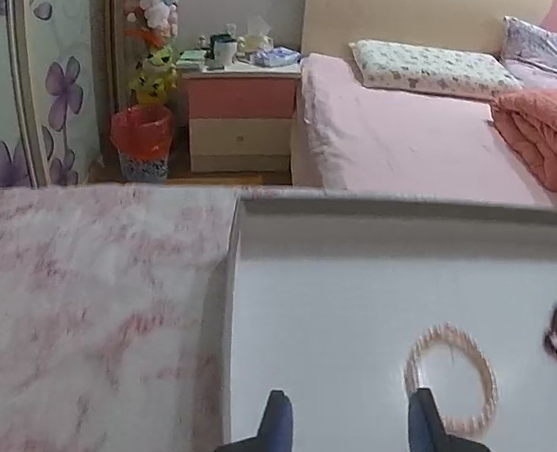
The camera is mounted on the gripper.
**Question:** Work out how far pixel 407,291 is from the camera's viewpoint. I need it in cm. Leave out the unit.
**Answer:** 29.3

**Question:** How far does the camera sit from pixel 460,90? I need it in cm. Leave out the unit.
**Answer:** 172.7

**Question:** I'd like the distance from the camera to pixel 309,34. I need it in cm. Leave out the unit.
**Answer:** 203.9

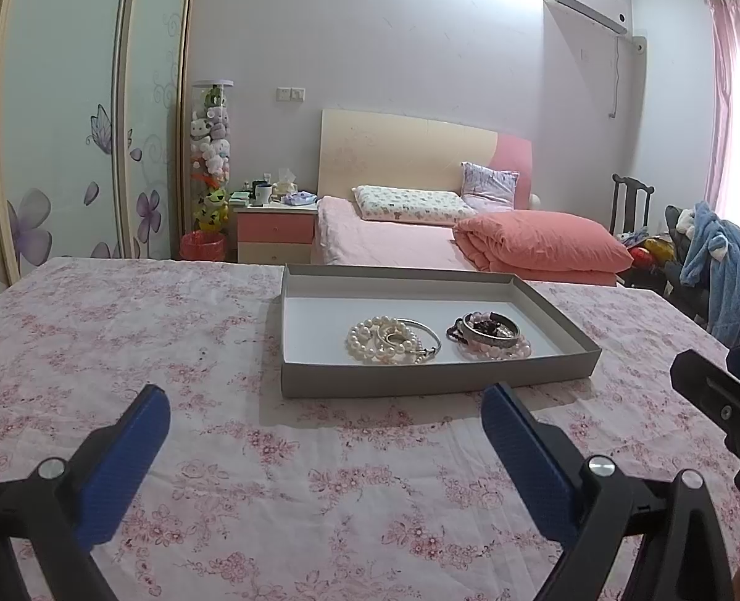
**Question:** Work out how far pixel 453,145 is from the camera's viewpoint. I need it in cm. Leave out the unit.
**Answer:** 227.3

**Question:** How far does the camera sit from pixel 305,226? I need it in cm. Leave out the unit.
**Answer:** 204.0

**Question:** I'd like the distance from the camera to pixel 560,457. I need it in cm. Leave out the unit.
**Answer:** 7.2

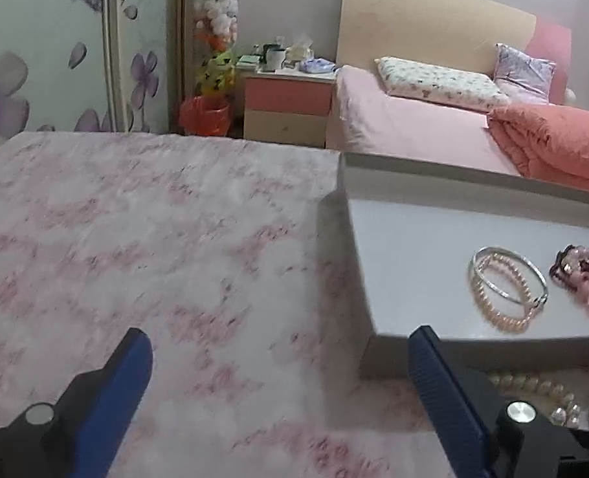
**Question:** Work out how far pixel 480,46 is from the camera's viewpoint. I need it in cm. Leave out the unit.
**Answer:** 191.7

**Question:** How far does the camera sit from pixel 432,149? I need it in cm. Leave out the unit.
**Answer:** 127.0

**Question:** I'd like the distance from the camera to pixel 417,153. I need it in cm. Leave out the unit.
**Answer:** 122.9

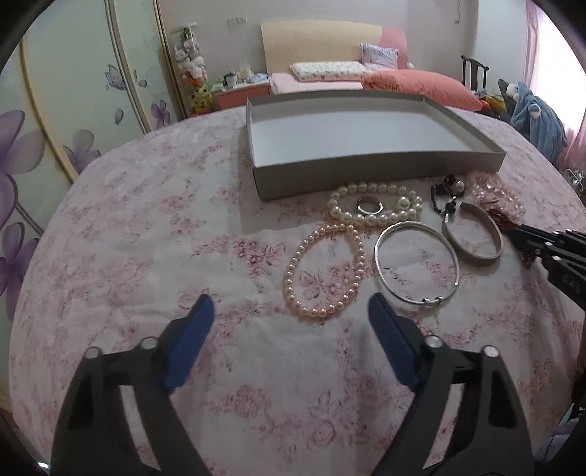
**Question:** Work out how far pixel 407,249 is from the camera's viewpoint. I need it in cm. Leave out the unit.
**Answer:** 14.8

**Question:** How far does the camera sit from pixel 395,148? I need it in cm. Leave out the unit.
**Answer:** 23.2

**Question:** I'd like the distance from the camera to pixel 166,303. I need it in cm. Leave out the unit.
**Answer:** 13.5

